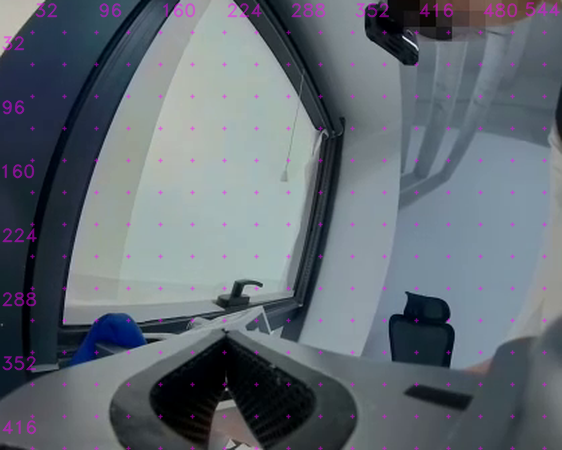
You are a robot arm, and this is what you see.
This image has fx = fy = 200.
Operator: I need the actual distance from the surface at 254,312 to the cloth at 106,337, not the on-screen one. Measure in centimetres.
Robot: 16.7
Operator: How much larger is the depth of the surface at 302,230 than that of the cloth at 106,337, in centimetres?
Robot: 68.6
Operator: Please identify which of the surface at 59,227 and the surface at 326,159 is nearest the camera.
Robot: surface at 59,227
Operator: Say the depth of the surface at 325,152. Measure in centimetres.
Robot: 89.6
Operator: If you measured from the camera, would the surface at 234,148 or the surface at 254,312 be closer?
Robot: surface at 254,312
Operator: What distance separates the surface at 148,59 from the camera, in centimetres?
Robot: 22.0
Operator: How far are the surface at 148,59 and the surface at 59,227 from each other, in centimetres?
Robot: 29.0
